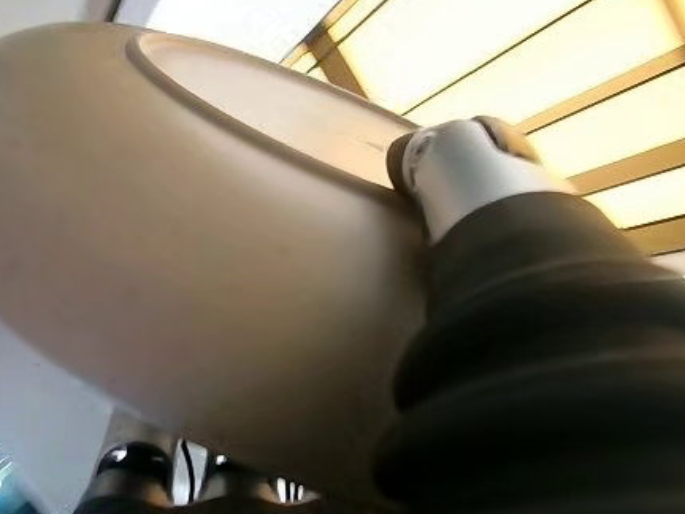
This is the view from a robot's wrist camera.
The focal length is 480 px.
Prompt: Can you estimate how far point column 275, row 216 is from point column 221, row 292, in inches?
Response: 0.6

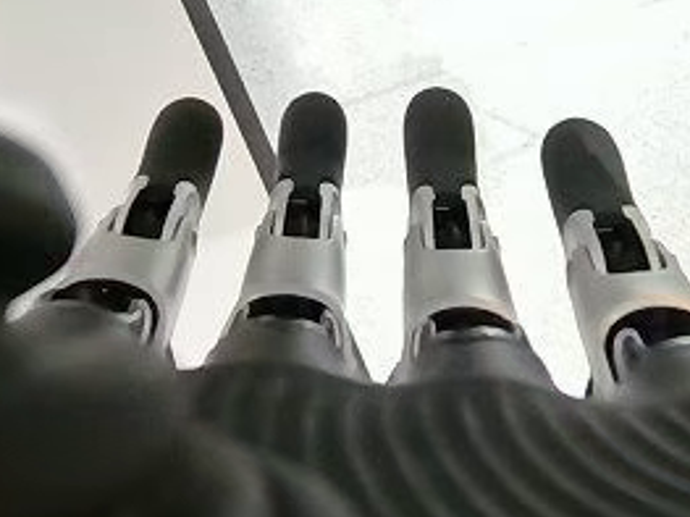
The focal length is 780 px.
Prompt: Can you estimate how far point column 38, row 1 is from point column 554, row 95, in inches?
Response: 14.7

